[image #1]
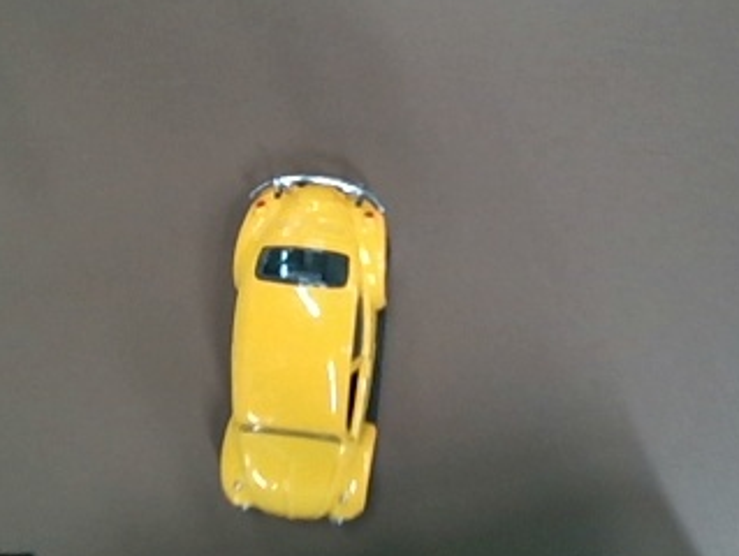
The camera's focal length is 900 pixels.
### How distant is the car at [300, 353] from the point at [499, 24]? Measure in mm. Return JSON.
{"estimate_mm": 111}

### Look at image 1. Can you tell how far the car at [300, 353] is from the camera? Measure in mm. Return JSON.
{"estimate_mm": 256}

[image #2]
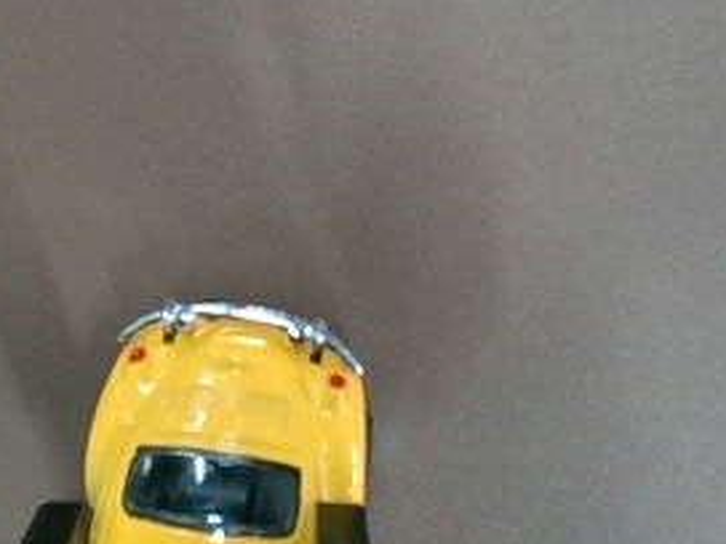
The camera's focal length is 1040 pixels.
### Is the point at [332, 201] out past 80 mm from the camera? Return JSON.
{"estimate": true}

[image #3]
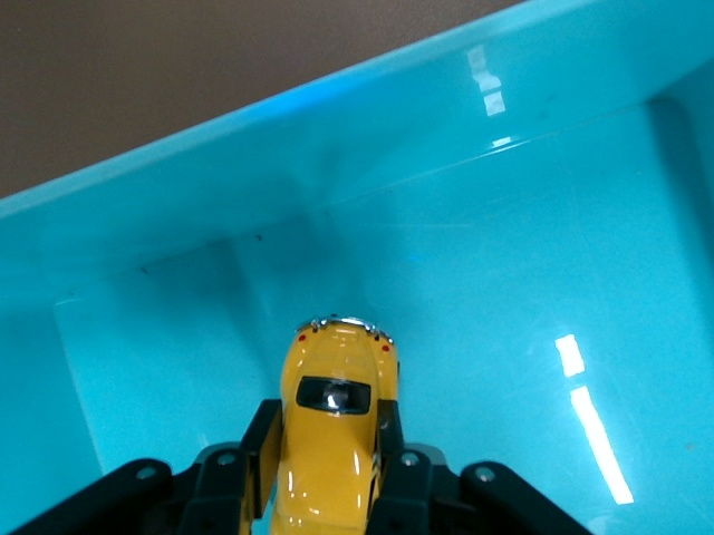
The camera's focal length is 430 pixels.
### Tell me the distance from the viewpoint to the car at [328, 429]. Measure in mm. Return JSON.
{"estimate_mm": 147}

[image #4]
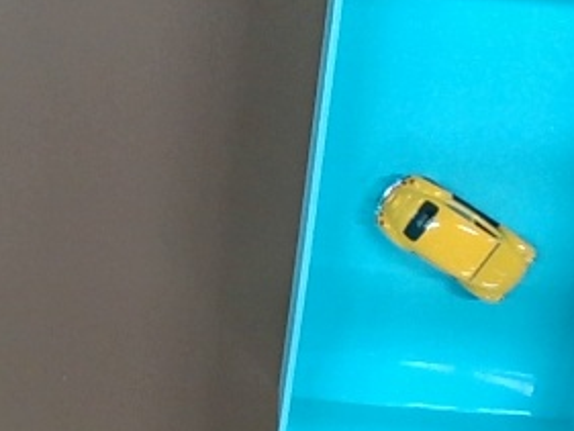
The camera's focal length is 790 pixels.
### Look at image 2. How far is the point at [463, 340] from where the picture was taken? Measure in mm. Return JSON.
{"estimate_mm": 172}

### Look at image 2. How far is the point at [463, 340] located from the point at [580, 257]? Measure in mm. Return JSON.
{"estimate_mm": 23}

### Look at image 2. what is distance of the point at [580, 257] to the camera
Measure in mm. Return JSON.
{"estimate_mm": 168}

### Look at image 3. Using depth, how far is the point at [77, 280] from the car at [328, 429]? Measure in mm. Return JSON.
{"estimate_mm": 143}

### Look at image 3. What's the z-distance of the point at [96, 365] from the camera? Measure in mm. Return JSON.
{"estimate_mm": 209}

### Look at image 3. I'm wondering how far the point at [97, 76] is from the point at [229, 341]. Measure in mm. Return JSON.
{"estimate_mm": 137}

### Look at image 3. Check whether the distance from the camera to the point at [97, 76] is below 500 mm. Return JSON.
{"estimate": true}

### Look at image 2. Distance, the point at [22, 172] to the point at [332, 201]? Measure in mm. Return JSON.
{"estimate_mm": 52}

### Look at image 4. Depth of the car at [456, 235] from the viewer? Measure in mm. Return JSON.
{"estimate_mm": 502}

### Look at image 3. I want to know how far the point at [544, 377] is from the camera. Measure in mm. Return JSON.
{"estimate_mm": 180}

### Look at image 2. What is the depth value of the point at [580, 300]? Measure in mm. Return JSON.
{"estimate_mm": 170}

